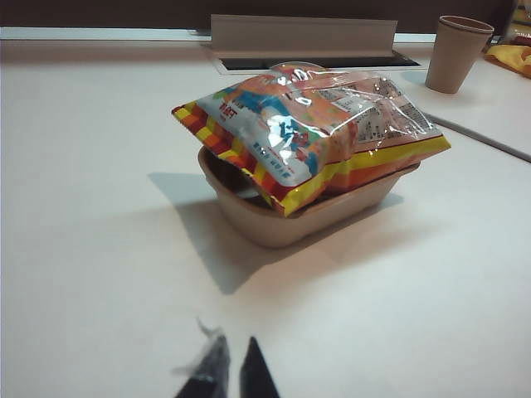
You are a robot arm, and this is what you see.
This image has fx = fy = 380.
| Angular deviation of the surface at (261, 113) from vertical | 62 degrees |
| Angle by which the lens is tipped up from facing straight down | 52 degrees |
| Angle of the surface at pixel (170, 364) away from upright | 90 degrees |
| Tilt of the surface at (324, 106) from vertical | 79 degrees |
